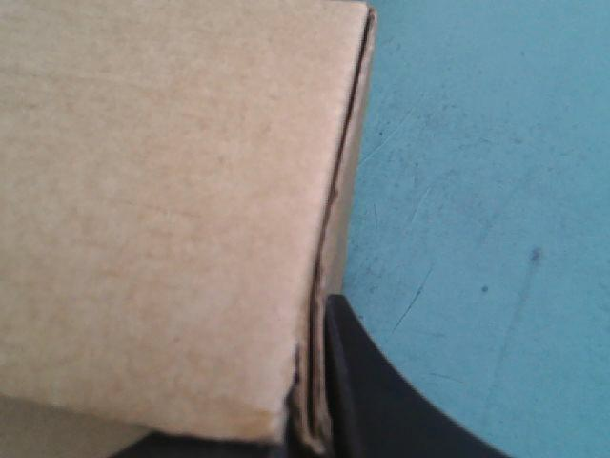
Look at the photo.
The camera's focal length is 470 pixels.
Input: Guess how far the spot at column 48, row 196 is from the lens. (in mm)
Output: 101 mm
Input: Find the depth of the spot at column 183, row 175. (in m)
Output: 0.105 m
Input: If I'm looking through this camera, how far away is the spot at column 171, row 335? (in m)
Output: 0.087 m
